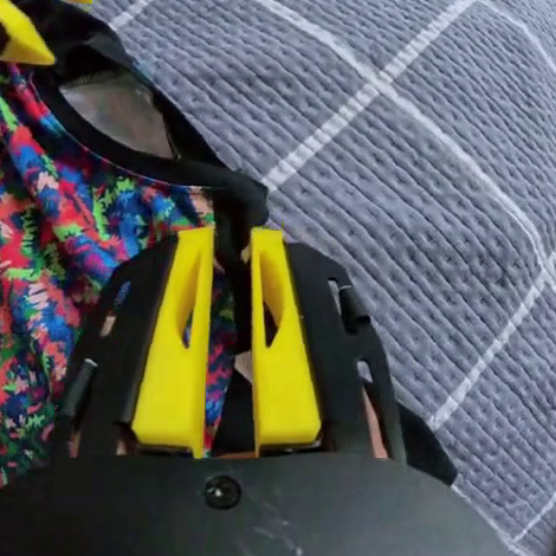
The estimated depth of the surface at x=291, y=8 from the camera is 7in.
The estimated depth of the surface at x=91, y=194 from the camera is 6in.
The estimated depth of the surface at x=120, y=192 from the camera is 6in.
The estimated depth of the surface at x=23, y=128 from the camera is 6in.
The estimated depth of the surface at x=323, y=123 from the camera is 7in.
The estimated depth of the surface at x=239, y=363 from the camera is 6in.
